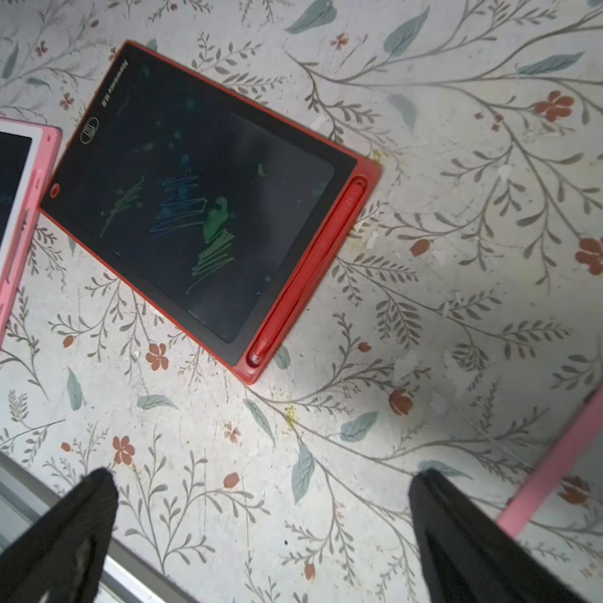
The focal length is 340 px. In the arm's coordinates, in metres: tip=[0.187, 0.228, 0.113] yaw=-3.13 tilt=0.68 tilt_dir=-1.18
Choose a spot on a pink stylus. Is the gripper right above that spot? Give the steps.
Pink stylus: at (574, 444)
Where the gripper would land: (323, 420)
Offset right in the picture ≈ 0.118 m
Offset up in the picture ≈ -0.003 m
Picture right, in the arm's axes = (cos(yaw), sin(yaw)) = (cos(-3.13), sin(-3.13)) = (-1.000, -0.012)
Picture up, in the arm's axes = (-sin(yaw), cos(yaw)) = (0.012, -1.000)
Move = offset right · picture right + offset up · picture up = 0.118 · (-1.000, -0.012) + (-0.003) · (0.012, -1.000) = (-0.118, 0.002) m
Goal = tip + move = (0.187, 0.228) + (-0.118, 0.002) = (0.069, 0.230) m
Distance to move = √((-0.118)² + 0.002²) = 0.118 m
Lined up (within 0.02 m)? 0.118 ≥ 0.02, so no
